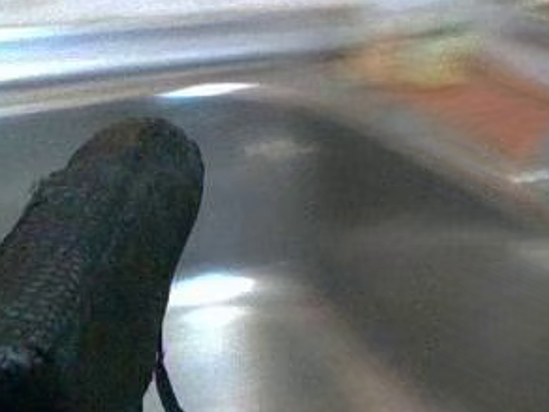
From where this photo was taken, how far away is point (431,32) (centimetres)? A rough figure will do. 50
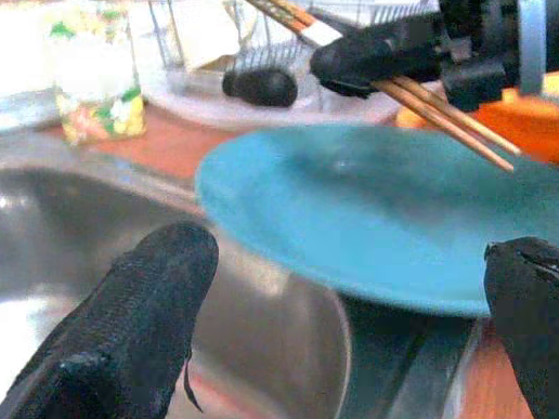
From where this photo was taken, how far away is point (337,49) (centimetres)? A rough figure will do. 21
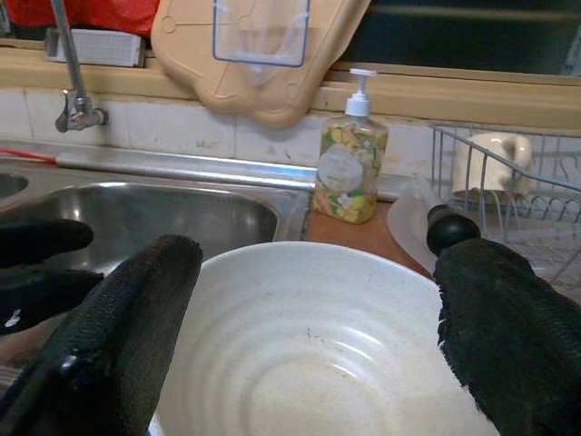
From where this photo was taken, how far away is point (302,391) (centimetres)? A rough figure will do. 20
